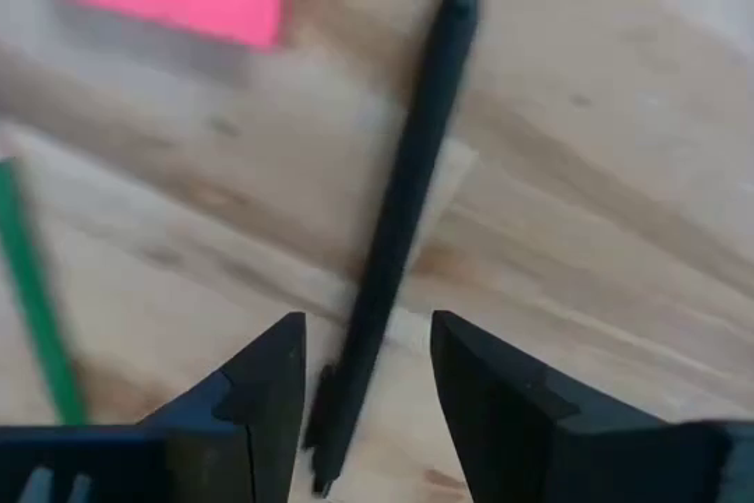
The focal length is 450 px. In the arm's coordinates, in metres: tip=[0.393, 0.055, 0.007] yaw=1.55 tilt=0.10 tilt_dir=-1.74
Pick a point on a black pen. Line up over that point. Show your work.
Black pen: at (400, 210)
Spot straight below the gripper: (376, 308)
Gap right in the image ≈ 0.004 m
Gap up in the image ≈ 0.027 m
Image right, in the arm's axes = (cos(yaw), sin(yaw)) = (cos(1.55), sin(1.55)) = (0.021, 1.000)
Image up, in the arm's axes = (-sin(yaw), cos(yaw)) = (-1.000, 0.021)
Move = gap right · image right + gap up · image up = 0.004 · (0.021, 1.000) + 0.027 · (-1.000, 0.021) = (-0.027, 0.005) m
Target = tip + move = (0.393, 0.055) + (-0.027, 0.005) = (0.366, 0.060) m
Distance to move = √((-0.027)² + 0.005²) = 0.027 m
Lined up already (within 0.02 m)? 0.027 ≥ 0.02, so no
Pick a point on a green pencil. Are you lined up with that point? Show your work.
Green pencil: at (27, 280)
Spot straight below the gripper: (376, 308)
Gap right in the image ≈ -0.093 m
Gap up in the image ≈ 0.006 m
Image right, in the arm's axes = (cos(yaw), sin(yaw)) = (cos(1.55), sin(1.55)) = (0.021, 1.000)
Image up, in the arm's axes = (-sin(yaw), cos(yaw)) = (-1.000, 0.021)
Move = gap right · image right + gap up · image up = -0.093 · (0.021, 1.000) + 0.006 · (-1.000, 0.021) = (-0.008, -0.093) m
Target = tip + move = (0.393, 0.055) + (-0.008, -0.093) = (0.385, -0.038) m
Distance to move = √((-0.008)² + (-0.093)²) = 0.093 m
Lined up (within 0.02 m)? 0.093 ≥ 0.02, so no
